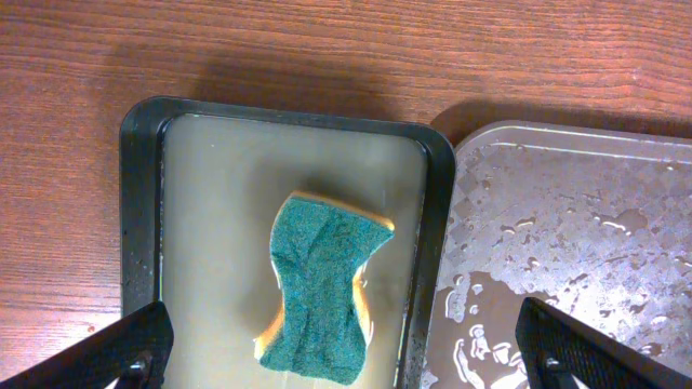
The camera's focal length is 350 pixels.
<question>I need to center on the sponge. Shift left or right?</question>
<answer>Left for the sponge.</answer>
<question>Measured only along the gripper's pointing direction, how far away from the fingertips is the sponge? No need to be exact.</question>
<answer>Looks like 4 in.</answer>
